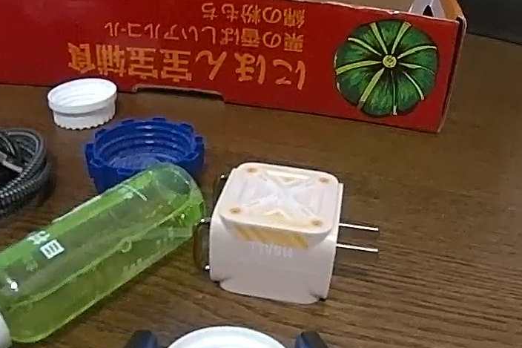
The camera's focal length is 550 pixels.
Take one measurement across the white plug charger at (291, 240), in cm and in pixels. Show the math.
Actual size ≈ 4.9 cm
Endpoints: (283, 301), (302, 169)
Apparent size = sqrt((302 - 283)^2 + (301 - 169)^2) = 133 px
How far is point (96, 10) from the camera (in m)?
0.310
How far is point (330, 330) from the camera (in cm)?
18.3
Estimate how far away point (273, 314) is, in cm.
18.9
